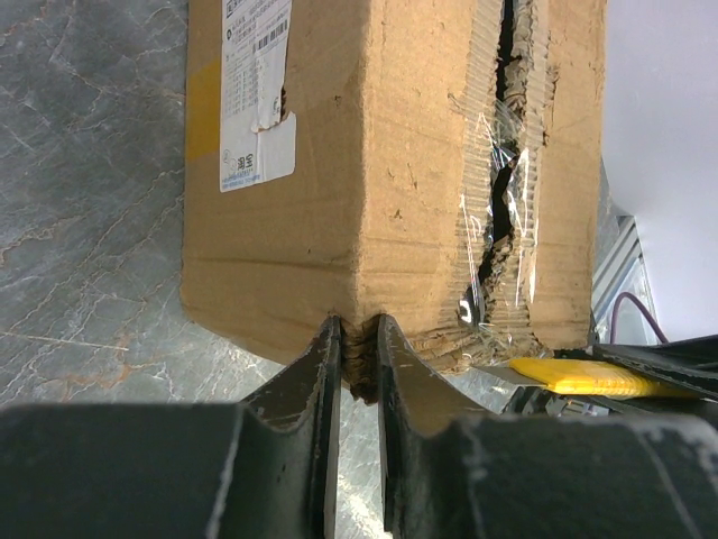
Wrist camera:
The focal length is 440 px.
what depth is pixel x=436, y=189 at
15.3 centimetres
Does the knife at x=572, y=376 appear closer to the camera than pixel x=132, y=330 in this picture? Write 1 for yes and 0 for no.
1
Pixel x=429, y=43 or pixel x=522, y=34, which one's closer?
pixel x=429, y=43
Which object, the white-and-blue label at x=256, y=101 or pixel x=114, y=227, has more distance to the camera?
pixel x=114, y=227
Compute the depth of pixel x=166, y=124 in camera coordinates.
25.4 centimetres
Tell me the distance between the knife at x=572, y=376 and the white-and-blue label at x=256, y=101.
16.8 centimetres
